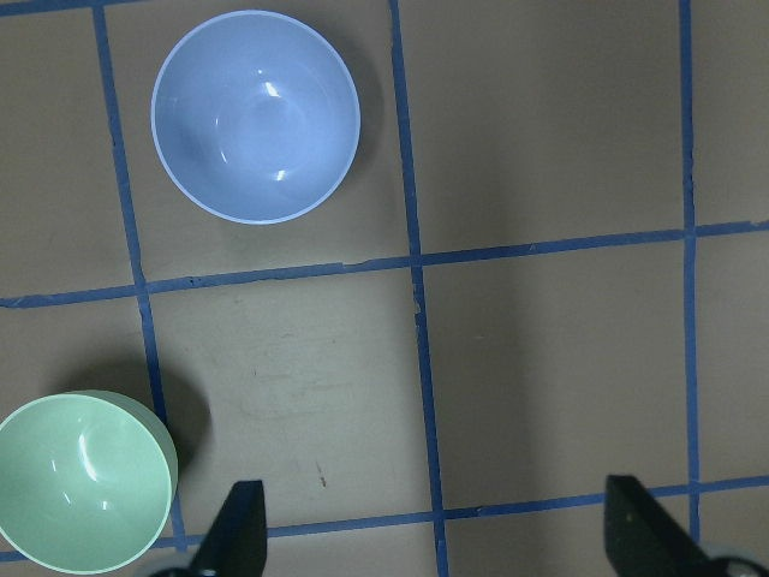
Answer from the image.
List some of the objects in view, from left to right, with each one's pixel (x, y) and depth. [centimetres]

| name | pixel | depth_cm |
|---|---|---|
| green cup | [89, 479] | 49.8 |
| blue bowl | [256, 117] | 46.2 |

